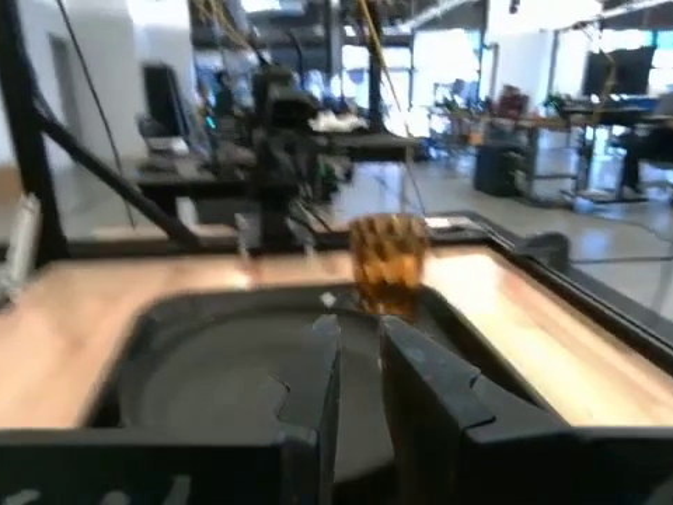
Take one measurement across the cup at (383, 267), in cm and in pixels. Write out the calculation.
Real size ≈ 7.6 cm
Edge pixels: (354, 267), (422, 267)
Size in the image = 422 - 354 = 68 px
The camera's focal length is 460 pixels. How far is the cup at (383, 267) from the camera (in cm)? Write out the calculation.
Depth = focal length · real size / size in the image = 460 · 7.6 / 68 = 51.4 cm
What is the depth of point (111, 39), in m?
4.811
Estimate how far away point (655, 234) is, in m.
3.920
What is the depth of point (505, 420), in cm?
6.0
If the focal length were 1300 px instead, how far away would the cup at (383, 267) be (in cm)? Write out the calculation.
Depth = focal length · real size / size in the image = 1300 · 7.6 / 68 = 145.3 cm
